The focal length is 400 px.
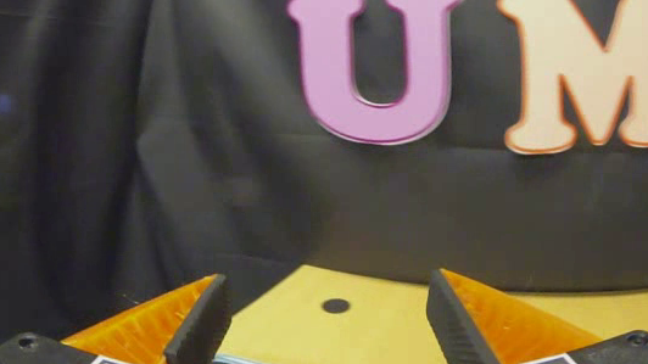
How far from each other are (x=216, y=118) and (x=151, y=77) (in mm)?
199

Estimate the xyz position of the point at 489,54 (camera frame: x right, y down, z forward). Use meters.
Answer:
(0.261, -0.218, 0.540)

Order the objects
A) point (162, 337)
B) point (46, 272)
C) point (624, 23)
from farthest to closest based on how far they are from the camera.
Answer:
point (46, 272), point (624, 23), point (162, 337)

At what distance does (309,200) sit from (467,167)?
31.0cm

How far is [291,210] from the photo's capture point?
79.4 centimetres

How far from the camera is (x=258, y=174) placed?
0.795m

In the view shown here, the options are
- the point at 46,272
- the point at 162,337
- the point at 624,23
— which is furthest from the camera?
the point at 46,272

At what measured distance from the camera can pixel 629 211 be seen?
51.9 cm

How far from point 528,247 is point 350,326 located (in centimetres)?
33.9

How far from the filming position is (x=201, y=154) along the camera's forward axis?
841mm

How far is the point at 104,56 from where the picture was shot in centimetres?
69.8

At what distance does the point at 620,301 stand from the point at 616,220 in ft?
0.567

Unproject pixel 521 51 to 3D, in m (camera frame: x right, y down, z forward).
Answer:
(0.311, -0.218, 0.518)

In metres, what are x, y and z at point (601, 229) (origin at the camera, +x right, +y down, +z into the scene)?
(0.473, 0.119, 0.551)

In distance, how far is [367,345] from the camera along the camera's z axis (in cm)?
55.3

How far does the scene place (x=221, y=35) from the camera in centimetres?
72.9

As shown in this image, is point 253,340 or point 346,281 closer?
point 253,340

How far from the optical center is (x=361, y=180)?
0.706 metres

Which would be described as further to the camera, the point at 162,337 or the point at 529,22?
the point at 529,22

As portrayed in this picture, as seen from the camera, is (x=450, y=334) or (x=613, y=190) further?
(x=613, y=190)

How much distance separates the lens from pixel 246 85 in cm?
73.7

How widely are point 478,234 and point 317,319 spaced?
1.052 ft

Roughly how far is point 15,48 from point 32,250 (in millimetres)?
454
